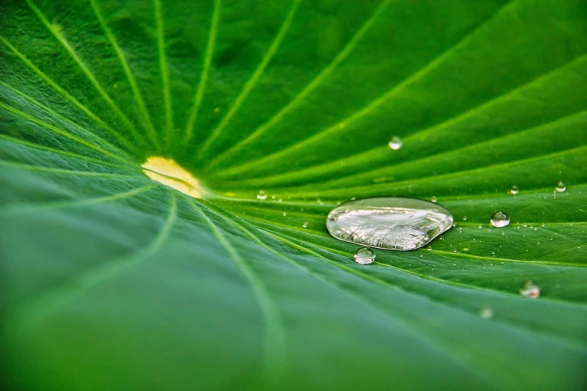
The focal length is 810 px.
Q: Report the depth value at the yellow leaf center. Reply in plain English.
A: From the lens, the yellow leaf center is about 0.173 m away.
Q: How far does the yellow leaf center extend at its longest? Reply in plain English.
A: The physical length of the yellow leaf center comes to roughly 0.014 m.
